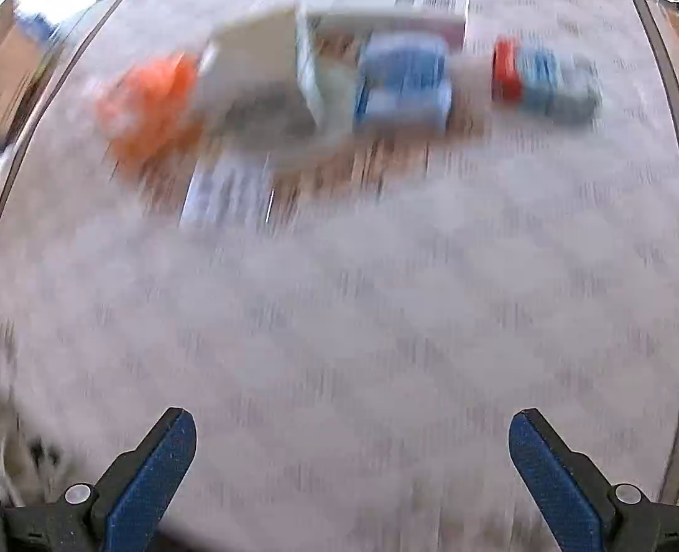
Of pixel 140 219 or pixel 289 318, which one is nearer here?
pixel 289 318

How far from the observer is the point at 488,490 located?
18.8 cm

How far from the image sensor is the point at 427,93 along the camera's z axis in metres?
0.258

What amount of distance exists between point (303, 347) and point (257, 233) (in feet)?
0.280

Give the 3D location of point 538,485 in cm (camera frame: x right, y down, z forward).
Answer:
(5.4, 5.7, 8.3)

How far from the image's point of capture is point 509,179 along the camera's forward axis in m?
0.231

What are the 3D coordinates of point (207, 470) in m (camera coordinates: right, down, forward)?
(-0.091, 0.130, 0.224)

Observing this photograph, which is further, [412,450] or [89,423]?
[89,423]

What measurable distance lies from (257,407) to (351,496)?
0.081 m

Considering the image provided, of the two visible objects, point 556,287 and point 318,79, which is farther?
point 318,79

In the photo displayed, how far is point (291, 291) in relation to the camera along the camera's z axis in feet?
0.796

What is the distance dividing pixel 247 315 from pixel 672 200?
1.064ft

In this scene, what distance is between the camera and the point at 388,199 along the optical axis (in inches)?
9.64

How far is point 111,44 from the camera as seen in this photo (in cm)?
38.9

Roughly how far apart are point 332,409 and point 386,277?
8.6 centimetres

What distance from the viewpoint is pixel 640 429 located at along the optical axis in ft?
0.568

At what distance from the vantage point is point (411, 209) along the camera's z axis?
9.46 inches
